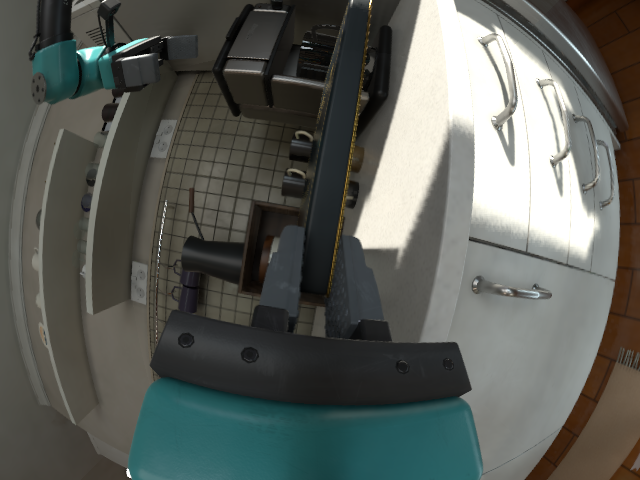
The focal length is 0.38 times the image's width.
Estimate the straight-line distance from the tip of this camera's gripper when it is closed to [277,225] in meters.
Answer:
0.562

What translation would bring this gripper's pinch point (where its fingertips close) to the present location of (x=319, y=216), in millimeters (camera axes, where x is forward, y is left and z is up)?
(-11, -2, 21)

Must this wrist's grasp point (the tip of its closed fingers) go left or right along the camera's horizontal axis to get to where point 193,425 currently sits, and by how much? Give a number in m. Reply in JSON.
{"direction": "left", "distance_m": 0.025}

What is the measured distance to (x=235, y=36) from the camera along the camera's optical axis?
0.318m

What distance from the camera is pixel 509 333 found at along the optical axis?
23.6 cm

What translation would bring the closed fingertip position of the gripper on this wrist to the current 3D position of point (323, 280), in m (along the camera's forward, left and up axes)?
(-0.011, -0.004, -0.010)

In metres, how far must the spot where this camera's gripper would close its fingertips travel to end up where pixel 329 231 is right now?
0.019

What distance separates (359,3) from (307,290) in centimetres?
21.3

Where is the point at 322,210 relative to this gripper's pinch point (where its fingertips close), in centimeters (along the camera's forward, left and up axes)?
(-1.1, -0.3, 2.4)

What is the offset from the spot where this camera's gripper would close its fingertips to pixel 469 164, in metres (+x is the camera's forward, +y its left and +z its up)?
(0.046, -0.132, 0.075)

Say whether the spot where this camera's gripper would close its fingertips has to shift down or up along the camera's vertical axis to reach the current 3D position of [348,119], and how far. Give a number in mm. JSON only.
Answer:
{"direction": "up", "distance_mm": 76}

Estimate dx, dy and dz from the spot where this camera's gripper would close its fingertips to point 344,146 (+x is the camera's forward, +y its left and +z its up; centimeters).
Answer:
(-0.9, -1.5, 5.9)

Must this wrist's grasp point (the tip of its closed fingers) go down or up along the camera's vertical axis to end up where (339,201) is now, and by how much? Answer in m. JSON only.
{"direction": "up", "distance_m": 0.029}

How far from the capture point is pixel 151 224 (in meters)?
0.702

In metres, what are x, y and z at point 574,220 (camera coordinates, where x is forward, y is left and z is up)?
(0.253, -0.441, 0.034)

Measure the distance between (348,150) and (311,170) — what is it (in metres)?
0.042

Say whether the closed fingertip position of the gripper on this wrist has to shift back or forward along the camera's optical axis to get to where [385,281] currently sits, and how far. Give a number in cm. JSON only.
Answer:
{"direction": "forward", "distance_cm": 14.2}

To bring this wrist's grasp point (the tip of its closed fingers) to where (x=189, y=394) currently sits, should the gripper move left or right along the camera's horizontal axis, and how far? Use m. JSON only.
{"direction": "left", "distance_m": 0.028}

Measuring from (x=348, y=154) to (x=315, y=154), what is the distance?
1.23 inches

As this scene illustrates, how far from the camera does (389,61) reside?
13.59 inches
